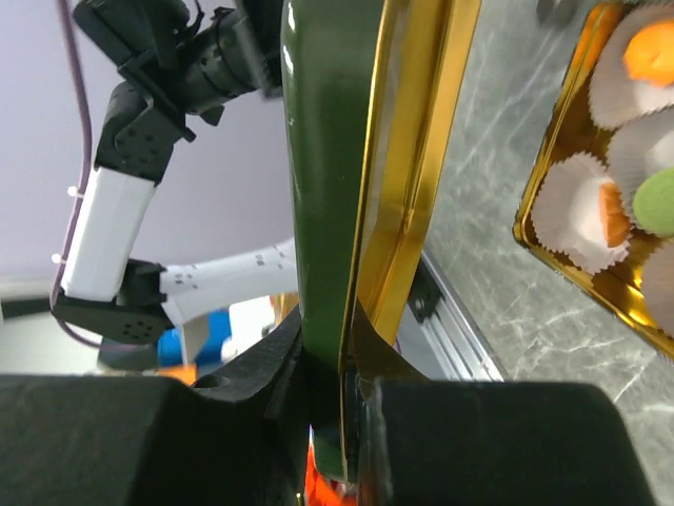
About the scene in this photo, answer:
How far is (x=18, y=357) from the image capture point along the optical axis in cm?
265.3

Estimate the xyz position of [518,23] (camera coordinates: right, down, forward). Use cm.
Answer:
(16.0, -21.0, 37.9)

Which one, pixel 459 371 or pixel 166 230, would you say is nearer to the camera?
pixel 459 371

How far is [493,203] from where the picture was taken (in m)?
0.429

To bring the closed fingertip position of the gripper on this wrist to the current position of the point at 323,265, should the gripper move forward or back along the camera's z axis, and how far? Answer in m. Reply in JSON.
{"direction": "back", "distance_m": 0.068}

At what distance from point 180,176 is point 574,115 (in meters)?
0.642

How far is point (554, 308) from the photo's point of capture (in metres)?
0.363

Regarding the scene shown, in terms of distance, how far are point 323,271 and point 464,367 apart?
46.0 centimetres

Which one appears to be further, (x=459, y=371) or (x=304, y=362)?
(x=459, y=371)

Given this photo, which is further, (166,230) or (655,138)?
(166,230)

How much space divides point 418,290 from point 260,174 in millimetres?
394

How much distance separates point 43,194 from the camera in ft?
2.308

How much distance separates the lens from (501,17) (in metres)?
0.399

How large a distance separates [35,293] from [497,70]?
908mm

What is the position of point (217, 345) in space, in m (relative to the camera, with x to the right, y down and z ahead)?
(-0.901, 0.665, 2.909)

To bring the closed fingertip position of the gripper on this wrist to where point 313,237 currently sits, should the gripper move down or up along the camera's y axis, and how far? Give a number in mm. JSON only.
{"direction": "up", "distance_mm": 21}

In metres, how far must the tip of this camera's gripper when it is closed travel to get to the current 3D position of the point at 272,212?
0.732

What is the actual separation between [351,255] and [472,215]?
0.413m

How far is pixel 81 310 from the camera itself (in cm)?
44.3

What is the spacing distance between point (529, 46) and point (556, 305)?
23.2cm

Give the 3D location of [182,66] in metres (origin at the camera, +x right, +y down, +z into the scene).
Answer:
(-0.129, -0.146, 0.327)

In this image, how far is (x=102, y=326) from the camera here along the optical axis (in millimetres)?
466

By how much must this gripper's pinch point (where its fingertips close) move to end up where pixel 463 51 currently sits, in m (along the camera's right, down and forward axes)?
(0.061, -0.112, 0.043)

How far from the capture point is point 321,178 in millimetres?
70

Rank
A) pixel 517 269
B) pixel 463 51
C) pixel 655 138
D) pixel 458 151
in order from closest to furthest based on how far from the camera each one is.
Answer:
pixel 463 51
pixel 655 138
pixel 517 269
pixel 458 151

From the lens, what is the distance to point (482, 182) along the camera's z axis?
44.4 centimetres

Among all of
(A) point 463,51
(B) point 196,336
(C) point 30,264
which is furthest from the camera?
(B) point 196,336
